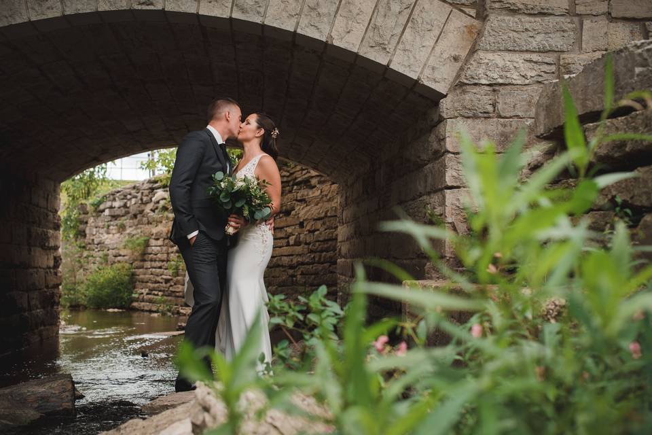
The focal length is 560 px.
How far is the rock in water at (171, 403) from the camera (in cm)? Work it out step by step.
Edge pixels: (142, 411), (194, 392)
True size ≈ 30.7 cm
Size in the image = √((194 − 142)² + (411 − 392)²) = 55 px
Depth = focal length × true size ÷ size in the image = 560 × 30.7 ÷ 55 = 312.6 cm
